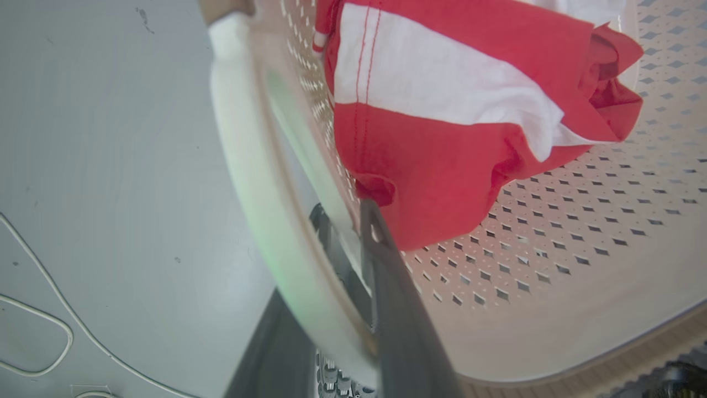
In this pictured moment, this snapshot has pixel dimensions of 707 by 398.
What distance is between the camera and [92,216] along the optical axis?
46.9cm

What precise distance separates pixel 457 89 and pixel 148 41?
494mm

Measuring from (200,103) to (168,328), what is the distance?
0.454 meters

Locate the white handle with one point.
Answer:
(242, 182)

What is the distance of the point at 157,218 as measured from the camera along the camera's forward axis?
0.481 metres

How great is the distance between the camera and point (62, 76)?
16.24 inches

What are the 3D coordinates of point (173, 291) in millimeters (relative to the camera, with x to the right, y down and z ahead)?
(-350, 197, 518)

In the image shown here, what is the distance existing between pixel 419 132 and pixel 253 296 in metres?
0.506

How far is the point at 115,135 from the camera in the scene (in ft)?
1.448

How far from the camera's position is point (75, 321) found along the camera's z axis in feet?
1.673

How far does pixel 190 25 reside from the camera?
0.413 meters

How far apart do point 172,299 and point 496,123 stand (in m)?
0.626

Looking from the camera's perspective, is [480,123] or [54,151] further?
[54,151]

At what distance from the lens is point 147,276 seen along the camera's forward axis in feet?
1.660

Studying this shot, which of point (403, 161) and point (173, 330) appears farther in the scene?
point (173, 330)

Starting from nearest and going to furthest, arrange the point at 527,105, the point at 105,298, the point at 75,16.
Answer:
the point at 527,105
the point at 75,16
the point at 105,298

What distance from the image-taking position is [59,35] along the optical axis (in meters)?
0.397

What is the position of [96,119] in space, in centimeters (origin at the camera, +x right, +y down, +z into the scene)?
(-42.6, -11.7, 43.3)
